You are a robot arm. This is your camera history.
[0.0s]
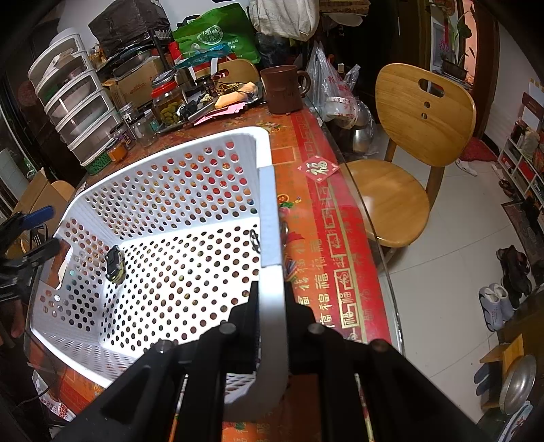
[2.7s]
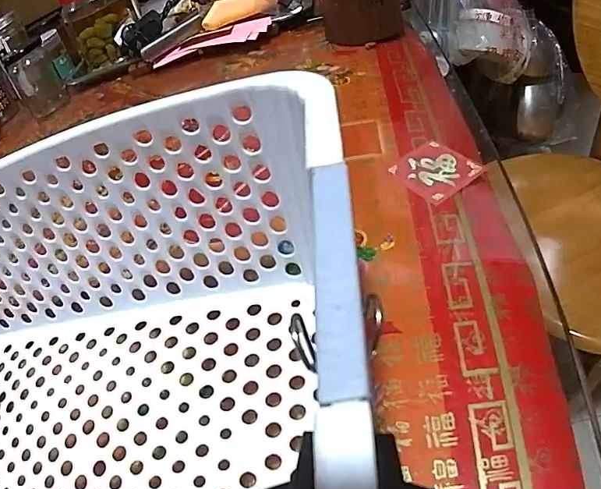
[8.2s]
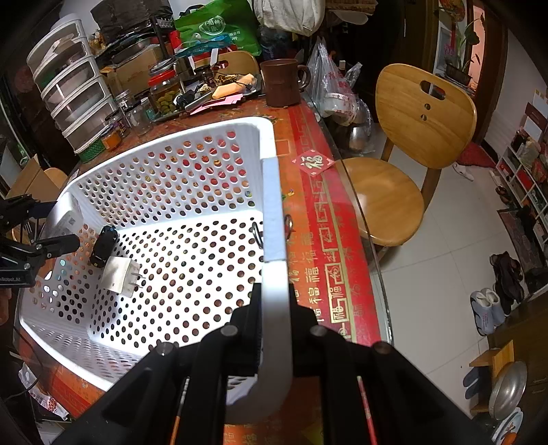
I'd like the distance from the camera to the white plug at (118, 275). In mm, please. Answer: roughly 206 millimeters
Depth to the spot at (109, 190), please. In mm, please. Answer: roughly 212 millimeters
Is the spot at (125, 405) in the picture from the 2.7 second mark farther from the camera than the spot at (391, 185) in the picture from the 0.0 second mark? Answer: no
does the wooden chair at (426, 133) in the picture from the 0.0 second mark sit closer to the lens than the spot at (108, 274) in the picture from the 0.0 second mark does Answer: no
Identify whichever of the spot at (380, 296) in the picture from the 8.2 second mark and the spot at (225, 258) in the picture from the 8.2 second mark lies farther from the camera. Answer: the spot at (225, 258) in the picture from the 8.2 second mark
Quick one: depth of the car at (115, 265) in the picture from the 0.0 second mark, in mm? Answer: roughly 245 millimeters
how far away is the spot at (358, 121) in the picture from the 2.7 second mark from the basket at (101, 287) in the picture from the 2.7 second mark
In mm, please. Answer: roughly 234 millimeters
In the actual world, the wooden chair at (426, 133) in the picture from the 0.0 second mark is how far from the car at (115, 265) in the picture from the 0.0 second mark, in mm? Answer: roughly 934 millimeters
